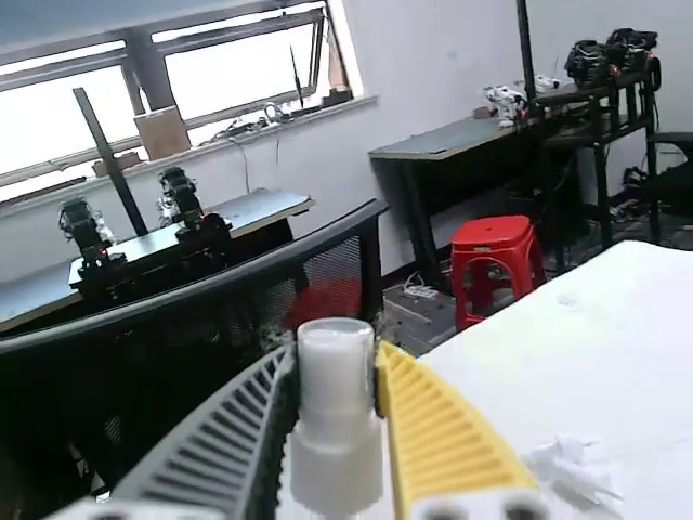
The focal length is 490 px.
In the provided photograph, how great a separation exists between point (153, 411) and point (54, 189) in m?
1.72

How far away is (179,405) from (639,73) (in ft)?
6.73

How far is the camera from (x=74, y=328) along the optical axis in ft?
1.66

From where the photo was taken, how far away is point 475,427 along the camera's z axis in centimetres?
9.7

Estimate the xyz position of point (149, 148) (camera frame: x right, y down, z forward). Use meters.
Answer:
(-0.819, -0.474, 2.045)

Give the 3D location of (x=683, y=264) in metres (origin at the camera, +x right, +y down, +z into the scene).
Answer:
(0.431, 0.003, 0.626)

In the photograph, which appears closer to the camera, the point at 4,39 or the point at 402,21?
the point at 4,39

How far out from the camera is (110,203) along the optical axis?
2.04 m

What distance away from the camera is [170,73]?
208.3 cm

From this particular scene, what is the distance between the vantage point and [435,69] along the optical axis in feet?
7.94

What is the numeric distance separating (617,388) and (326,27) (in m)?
2.17

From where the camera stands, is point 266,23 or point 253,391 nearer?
point 253,391

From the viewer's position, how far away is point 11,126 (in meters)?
1.91

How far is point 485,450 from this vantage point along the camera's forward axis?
9.2cm

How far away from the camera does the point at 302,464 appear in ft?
0.42

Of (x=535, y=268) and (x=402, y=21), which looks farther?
(x=402, y=21)

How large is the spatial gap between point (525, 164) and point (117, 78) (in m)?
1.89

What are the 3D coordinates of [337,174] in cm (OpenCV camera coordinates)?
(-4.4, -42.2, 234.8)

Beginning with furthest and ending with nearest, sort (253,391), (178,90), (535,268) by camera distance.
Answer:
(178,90), (535,268), (253,391)

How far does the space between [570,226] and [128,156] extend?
198.0 centimetres

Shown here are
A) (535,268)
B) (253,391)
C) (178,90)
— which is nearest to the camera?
(253,391)

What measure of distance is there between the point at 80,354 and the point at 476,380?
0.43 m

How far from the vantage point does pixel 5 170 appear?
1.93 meters
